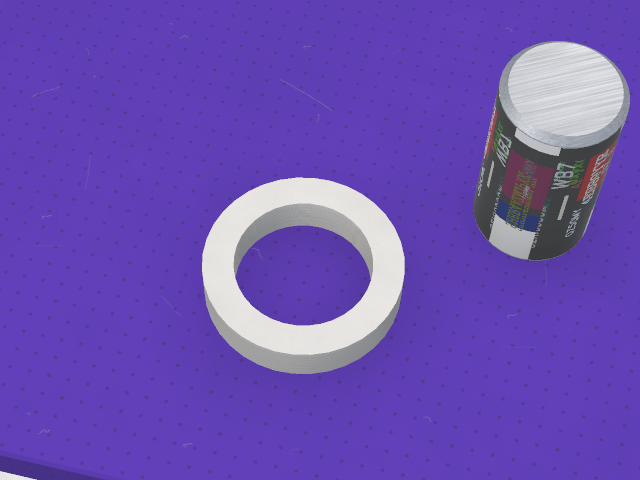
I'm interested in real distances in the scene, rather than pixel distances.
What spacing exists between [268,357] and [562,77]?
0.693 ft

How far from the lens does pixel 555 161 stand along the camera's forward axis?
2.301 ft

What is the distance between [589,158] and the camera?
702mm

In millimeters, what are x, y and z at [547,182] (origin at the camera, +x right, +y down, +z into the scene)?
(117, -29, 718)

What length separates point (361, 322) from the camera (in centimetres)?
74.4

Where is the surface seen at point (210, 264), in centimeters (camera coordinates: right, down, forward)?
(-5.9, 1.3, 76.0)

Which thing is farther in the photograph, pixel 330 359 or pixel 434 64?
pixel 434 64

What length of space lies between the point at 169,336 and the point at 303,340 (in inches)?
3.07

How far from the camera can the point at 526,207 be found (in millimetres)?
743

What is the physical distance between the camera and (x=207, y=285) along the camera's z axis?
0.754m

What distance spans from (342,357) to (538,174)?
0.465 feet

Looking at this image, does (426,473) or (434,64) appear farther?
(434,64)

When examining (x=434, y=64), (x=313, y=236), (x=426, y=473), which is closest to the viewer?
(x=426, y=473)

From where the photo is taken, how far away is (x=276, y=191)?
2.573ft

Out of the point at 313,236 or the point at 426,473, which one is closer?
the point at 426,473

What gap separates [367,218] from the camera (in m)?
0.777

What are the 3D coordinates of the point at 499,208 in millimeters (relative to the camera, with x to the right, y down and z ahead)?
(97, -17, 760)

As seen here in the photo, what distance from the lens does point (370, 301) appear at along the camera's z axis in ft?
2.463

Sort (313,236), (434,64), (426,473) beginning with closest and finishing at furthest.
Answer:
(426,473)
(313,236)
(434,64)

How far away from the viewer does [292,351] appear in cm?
73.5

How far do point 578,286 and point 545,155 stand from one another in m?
0.114

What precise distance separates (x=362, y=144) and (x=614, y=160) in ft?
0.489

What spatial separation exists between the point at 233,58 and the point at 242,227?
0.137 m
